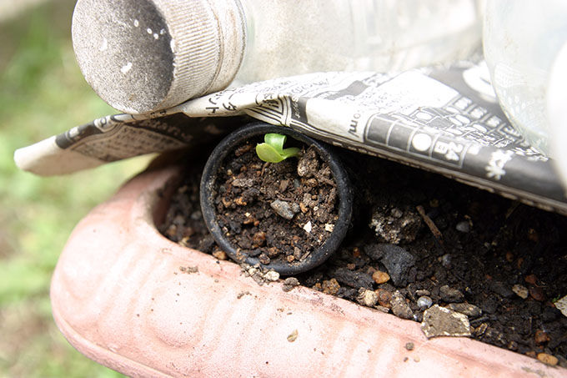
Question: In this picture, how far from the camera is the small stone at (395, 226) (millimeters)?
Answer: That's 276 millimeters.

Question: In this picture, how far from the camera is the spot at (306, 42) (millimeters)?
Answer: That's 296 millimeters.

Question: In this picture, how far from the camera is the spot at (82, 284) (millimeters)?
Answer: That's 286 millimeters.

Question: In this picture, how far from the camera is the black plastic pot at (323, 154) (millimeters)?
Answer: That's 262 millimeters.

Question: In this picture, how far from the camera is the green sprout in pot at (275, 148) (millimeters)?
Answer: That's 264 millimeters.

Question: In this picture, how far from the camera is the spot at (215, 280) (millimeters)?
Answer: That's 269 millimeters.

